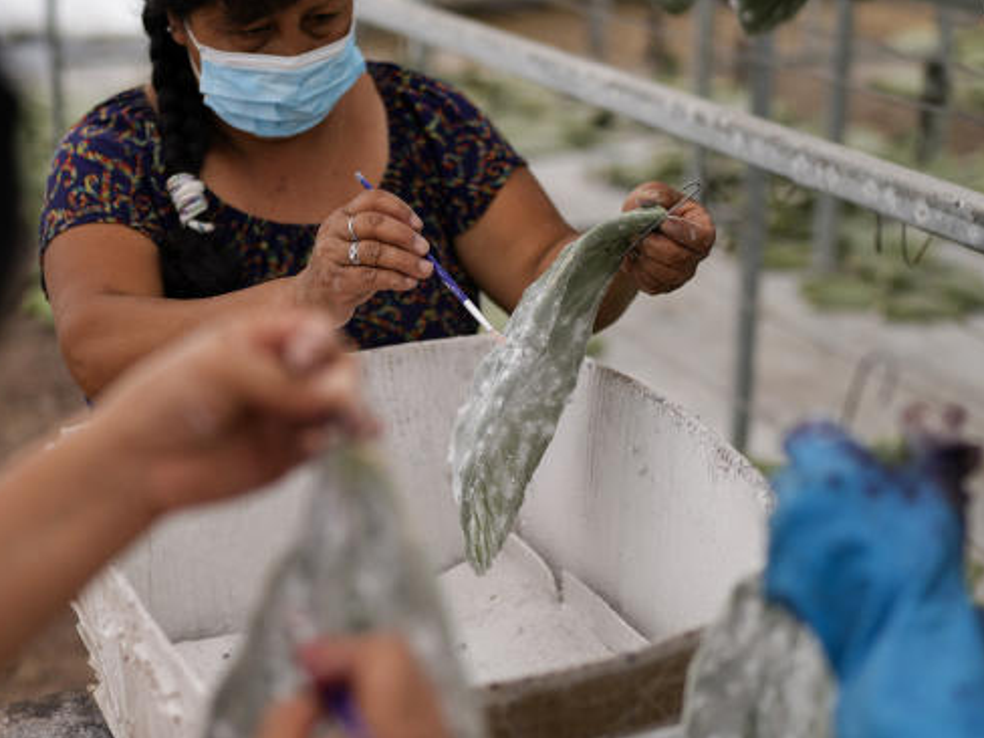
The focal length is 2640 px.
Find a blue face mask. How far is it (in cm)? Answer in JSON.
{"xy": [279, 85], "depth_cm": 244.1}
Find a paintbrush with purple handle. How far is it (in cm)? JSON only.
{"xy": [444, 277], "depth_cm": 229.1}
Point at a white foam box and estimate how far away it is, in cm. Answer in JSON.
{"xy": [513, 622], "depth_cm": 222.7}
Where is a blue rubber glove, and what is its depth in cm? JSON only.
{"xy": [894, 630], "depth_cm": 147.0}
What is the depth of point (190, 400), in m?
1.510
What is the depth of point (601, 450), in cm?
219.9
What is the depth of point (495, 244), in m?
2.597
